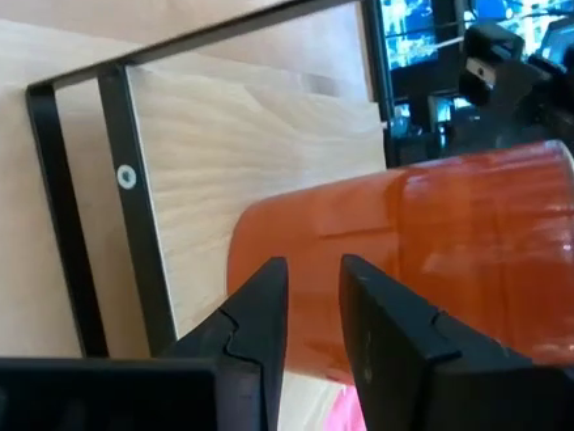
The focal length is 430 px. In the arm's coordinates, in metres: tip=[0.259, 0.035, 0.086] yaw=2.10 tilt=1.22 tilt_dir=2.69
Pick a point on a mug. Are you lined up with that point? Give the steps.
Mug: pixel (432, 261)
Where the gripper would land, going straight down: (33, 276)
Offset right in the picture ~ 0.045 m
Offset up in the picture ~ 0.005 m
Picture right, in the arm's axes = (cos(yaw), sin(yaw)) = (cos(2.10), sin(2.10)) = (-0.505, 0.863)
Picture up, in the arm's axes = (-sin(yaw), cos(yaw)) = (-0.863, -0.505)
Move = offset right * picture right + offset up * picture up = 0.045 * (-0.505, 0.863) + 0.005 * (-0.863, -0.505) = (-0.027, 0.036) m
New position = tip + move = (0.259, 0.035) + (-0.027, 0.036) = (0.232, 0.071) m
Length of the move = sqrt((-0.027)**2 + 0.036**2) = 0.045 m
Lined up (within 0.02 m)? 0.045 >= 0.02, so no
